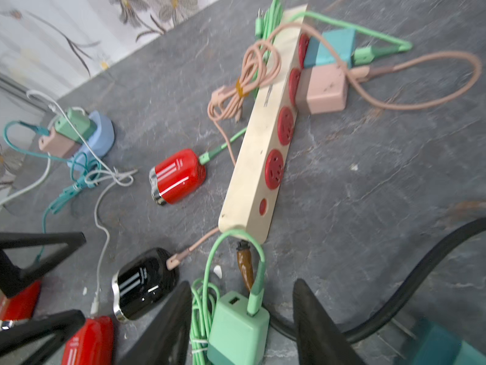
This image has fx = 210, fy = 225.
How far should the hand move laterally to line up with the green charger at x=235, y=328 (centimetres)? left by 0.3
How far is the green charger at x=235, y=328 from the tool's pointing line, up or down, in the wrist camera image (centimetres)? down by 7.6
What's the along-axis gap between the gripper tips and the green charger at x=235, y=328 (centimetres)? 2.8
